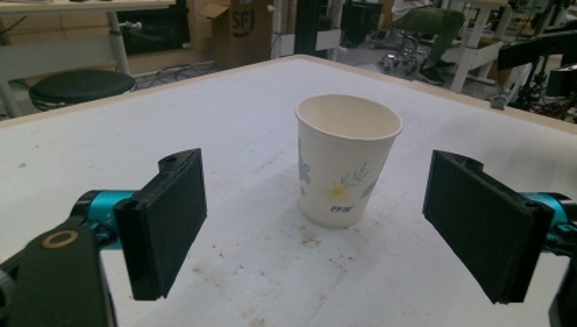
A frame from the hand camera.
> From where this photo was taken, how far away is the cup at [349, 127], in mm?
The cup at [349, 127] sits about 231 mm away.
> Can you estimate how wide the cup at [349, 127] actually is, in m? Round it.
roughly 0.06 m
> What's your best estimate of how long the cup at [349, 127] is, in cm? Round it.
My estimate is 10 cm.
